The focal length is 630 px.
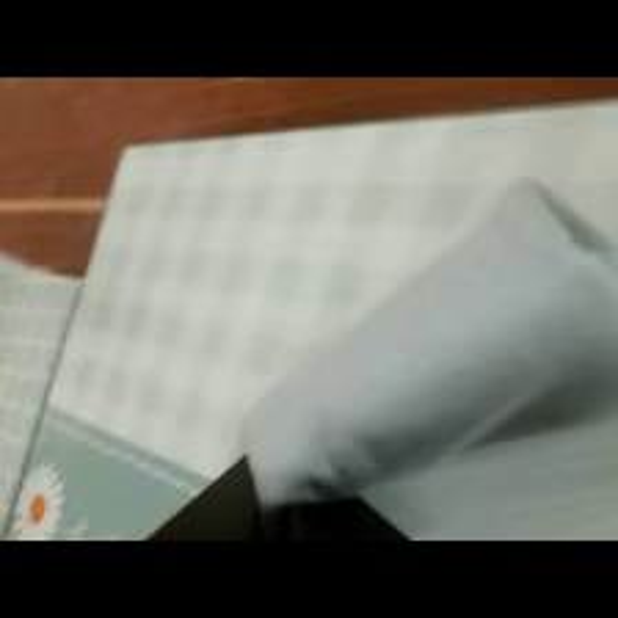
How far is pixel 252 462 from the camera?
0.179 metres

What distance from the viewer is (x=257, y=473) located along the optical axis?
0.559 ft

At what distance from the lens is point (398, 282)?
54.5cm

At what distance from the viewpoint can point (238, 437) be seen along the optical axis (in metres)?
0.642

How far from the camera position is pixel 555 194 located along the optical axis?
46.8 centimetres

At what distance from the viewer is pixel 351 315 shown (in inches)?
22.57

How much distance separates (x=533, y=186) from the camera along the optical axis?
0.480m

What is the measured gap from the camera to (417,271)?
20.99 inches
